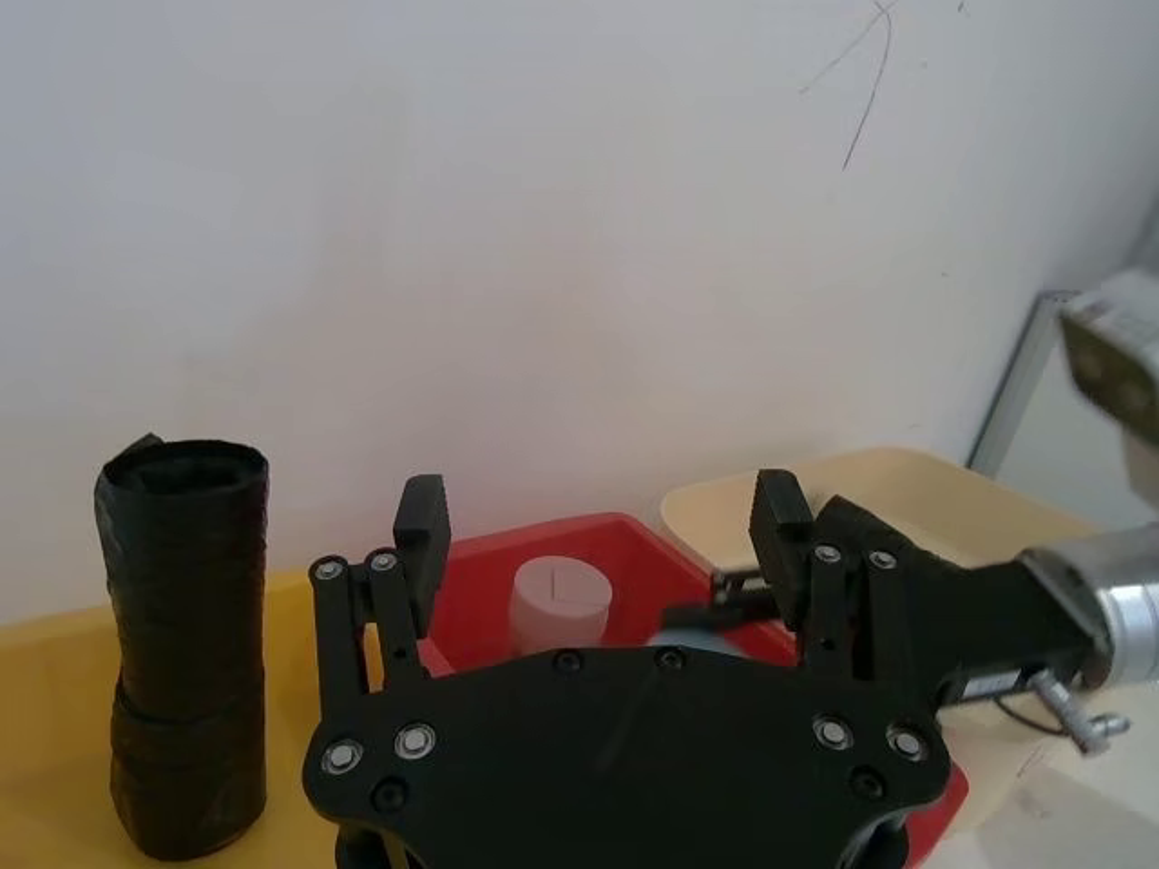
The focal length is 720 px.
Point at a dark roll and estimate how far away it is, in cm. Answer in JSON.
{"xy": [178, 506], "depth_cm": 21.6}
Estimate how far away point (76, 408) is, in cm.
29.4
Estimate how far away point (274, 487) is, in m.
0.361
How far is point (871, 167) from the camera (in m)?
0.550
